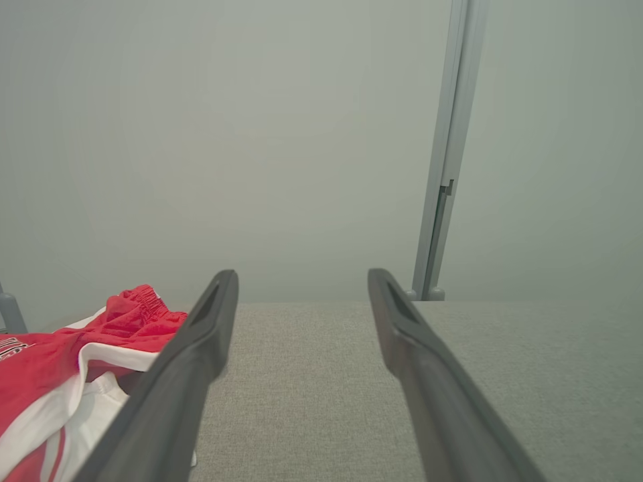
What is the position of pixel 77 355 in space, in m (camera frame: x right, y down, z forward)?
(-0.186, 0.087, 0.242)

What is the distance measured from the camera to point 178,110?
600 millimetres

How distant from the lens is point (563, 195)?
2.425 ft

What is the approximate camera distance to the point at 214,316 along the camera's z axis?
0.275ft

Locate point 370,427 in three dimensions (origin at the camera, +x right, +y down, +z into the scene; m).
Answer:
(0.038, 0.148, 0.264)

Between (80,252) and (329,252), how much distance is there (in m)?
0.54

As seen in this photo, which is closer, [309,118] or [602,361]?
[602,361]

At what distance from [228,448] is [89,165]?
617mm

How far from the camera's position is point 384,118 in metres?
0.64

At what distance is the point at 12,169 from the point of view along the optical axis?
1.981 feet

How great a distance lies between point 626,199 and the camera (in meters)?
0.75

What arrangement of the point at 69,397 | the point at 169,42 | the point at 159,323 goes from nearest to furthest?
the point at 69,397
the point at 159,323
the point at 169,42

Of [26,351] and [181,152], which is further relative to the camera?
[181,152]

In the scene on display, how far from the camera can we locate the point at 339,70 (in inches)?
23.78

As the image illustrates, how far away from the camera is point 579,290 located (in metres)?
0.83

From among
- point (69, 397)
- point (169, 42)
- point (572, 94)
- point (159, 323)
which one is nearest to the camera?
point (69, 397)

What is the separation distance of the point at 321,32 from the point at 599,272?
85.5 cm

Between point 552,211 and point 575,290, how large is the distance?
9.23 inches

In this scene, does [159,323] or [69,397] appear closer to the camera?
[69,397]

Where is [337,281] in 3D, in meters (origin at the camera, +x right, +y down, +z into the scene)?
(0.035, 0.093, 0.758)

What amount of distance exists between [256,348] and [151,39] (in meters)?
0.56

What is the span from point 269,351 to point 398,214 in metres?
0.46

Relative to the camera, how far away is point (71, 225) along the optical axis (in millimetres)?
656
